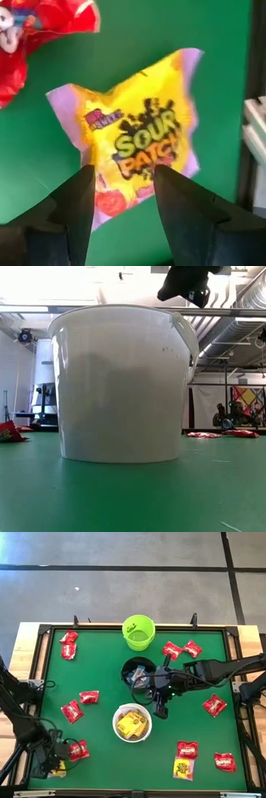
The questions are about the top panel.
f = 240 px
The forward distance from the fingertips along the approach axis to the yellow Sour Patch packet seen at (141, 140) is 0.7cm.
